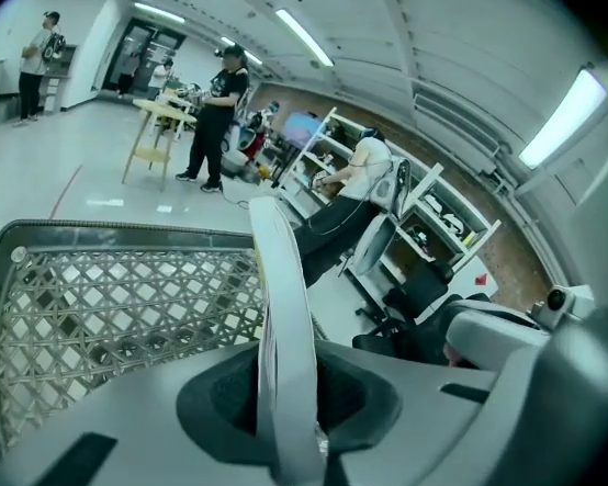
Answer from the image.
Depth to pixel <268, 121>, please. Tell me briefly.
Seen from the camera, pixel <268, 121> lies at a depth of 2.87 m.
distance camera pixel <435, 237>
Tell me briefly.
The range from the camera to pixel <435, 237> is 2.31 m.
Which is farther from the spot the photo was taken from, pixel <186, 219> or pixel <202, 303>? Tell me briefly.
Of pixel <186, 219> and pixel <202, 303>, the one farther from the camera is pixel <186, 219>.
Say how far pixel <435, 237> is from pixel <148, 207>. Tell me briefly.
A straight line from pixel <435, 237> to pixel <148, 207> would be 3.58 m long.
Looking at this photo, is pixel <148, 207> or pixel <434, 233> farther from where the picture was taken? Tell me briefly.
Of the two, pixel <148, 207> and pixel <434, 233>, the farther is pixel <434, 233>.
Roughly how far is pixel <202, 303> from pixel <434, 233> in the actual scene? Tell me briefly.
The direct distance between pixel <202, 303> and pixel <434, 233> works out to 3.05 m.
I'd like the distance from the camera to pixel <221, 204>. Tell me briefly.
From where the picture was taken, pixel <221, 204> is about 1.81 m away.
